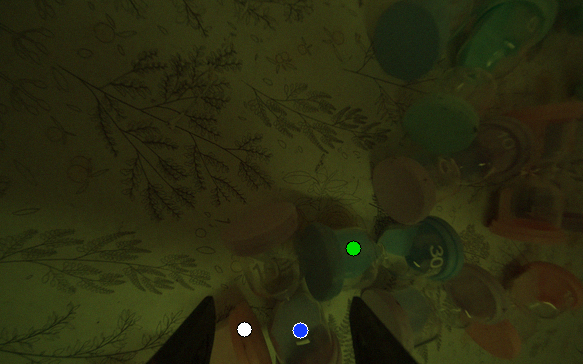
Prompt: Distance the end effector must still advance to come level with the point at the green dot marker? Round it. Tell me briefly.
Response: 0.03 m along the approach axis.

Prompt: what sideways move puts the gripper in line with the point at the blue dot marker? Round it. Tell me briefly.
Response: 0.01 m to the right or so.

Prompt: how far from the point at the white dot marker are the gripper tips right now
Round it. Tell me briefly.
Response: Estimated at 0.04 m.

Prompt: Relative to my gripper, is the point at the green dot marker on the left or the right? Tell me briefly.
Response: My answer: right.

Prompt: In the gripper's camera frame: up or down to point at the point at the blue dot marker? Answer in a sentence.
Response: Camera frame says down.

